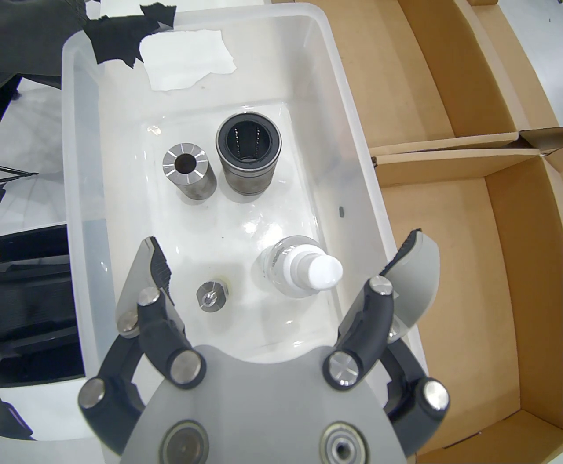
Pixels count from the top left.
- the black-rimmed bearing at [248, 151] z distance from camera: 21.1 centimetres
- the paper scrap at [186, 58] camera depth: 17.1 centimetres
- true distance the small metal fitting at [213, 295] to the steel sleeve at [188, 170]: 11.0 centimetres
